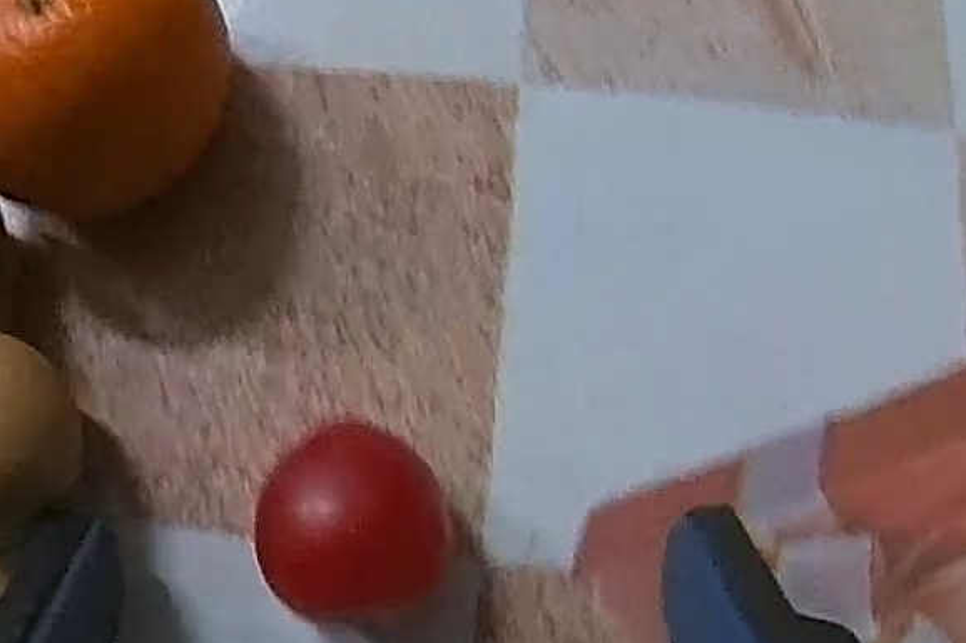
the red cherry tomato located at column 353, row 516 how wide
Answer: 2.2 cm
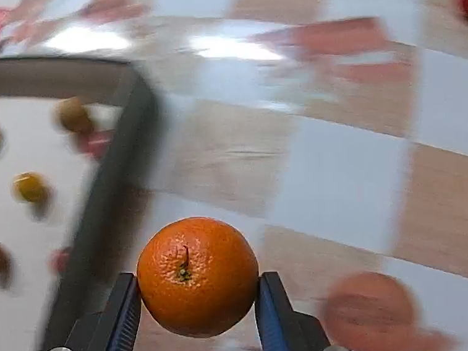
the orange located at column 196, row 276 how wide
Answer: 3.6 cm
